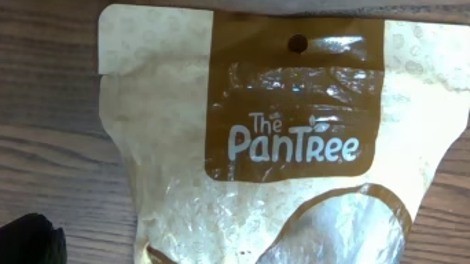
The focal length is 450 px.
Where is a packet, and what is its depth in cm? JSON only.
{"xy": [285, 121], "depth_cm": 17.3}
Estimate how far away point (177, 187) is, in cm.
17.6
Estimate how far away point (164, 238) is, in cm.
18.5
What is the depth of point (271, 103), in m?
0.17
